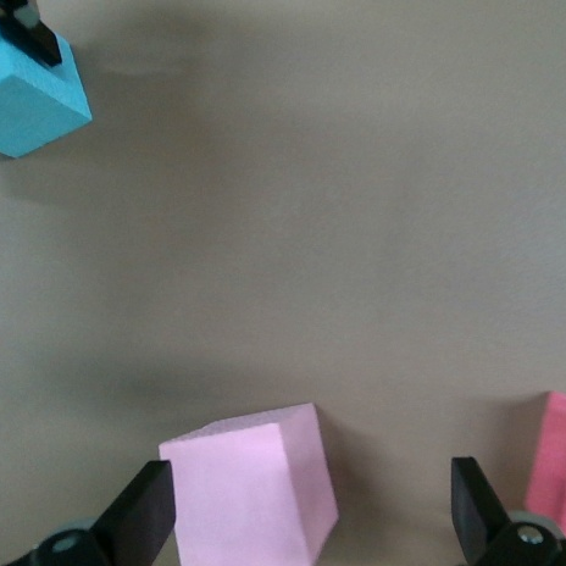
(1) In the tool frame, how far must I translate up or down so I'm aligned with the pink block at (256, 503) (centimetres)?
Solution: 3.4 cm down.
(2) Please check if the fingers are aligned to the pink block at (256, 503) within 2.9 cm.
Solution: No.
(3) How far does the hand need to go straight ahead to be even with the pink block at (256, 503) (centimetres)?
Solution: Around 3.5 cm.
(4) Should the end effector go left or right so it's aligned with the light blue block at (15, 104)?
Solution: Left.
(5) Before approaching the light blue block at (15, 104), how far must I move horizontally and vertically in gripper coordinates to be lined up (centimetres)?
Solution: 17.5 cm to the left, then 15.5 cm up.
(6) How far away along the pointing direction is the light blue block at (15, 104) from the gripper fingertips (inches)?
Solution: Around 4.8 in.
